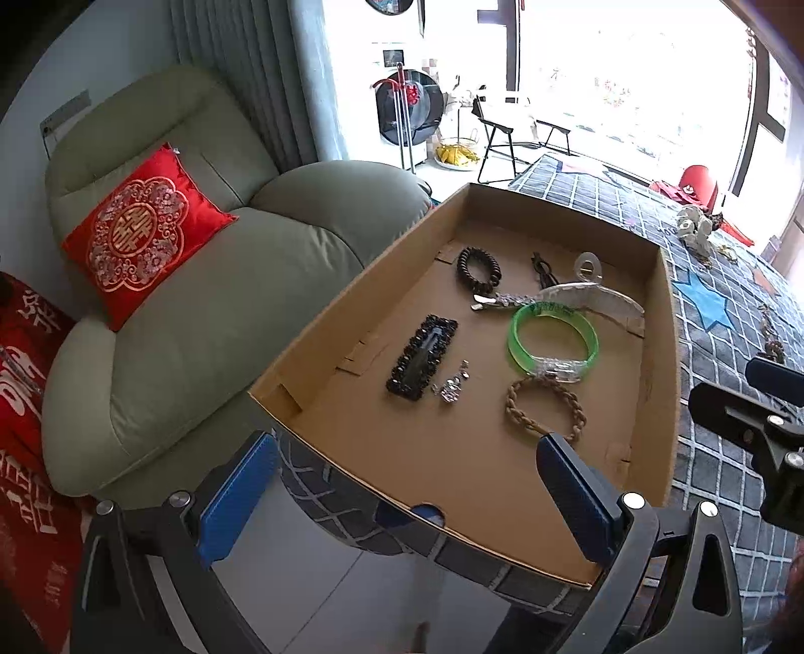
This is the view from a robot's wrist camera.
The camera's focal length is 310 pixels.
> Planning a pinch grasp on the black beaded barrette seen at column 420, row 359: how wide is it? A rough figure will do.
About 0.03 m
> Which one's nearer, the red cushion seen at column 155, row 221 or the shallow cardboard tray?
The shallow cardboard tray
